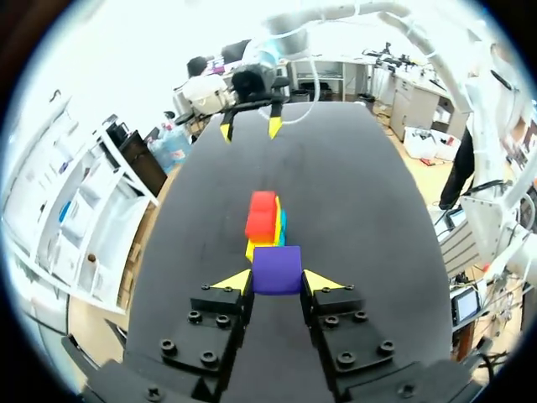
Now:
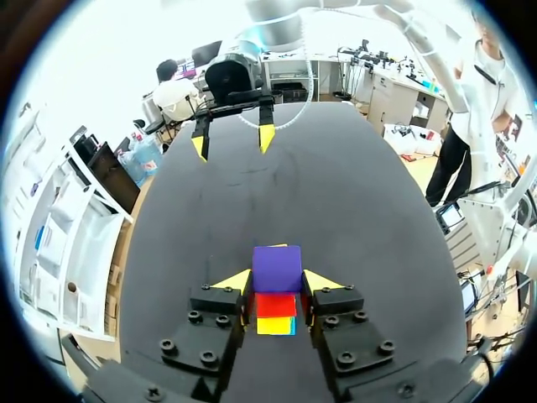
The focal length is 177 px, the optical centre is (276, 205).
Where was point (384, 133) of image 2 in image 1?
[405, 136]
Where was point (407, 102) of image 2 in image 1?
[427, 106]
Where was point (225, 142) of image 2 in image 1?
[246, 133]
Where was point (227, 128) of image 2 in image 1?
[249, 121]
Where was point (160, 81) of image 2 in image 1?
[190, 75]
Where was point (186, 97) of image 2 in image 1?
[216, 92]
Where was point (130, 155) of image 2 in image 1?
[159, 143]
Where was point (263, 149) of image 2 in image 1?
[268, 136]
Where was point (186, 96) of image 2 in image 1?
[216, 91]
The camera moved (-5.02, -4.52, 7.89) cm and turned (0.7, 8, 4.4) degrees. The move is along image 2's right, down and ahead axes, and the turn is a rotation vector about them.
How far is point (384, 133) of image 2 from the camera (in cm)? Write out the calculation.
In image 1: (405, 136)
Lens distortion: too large to triangulate
Depth ≈ 153.1 cm
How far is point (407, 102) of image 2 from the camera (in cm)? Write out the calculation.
In image 1: (427, 106)
Lens distortion: too large to triangulate
Depth ≈ 125.2 cm
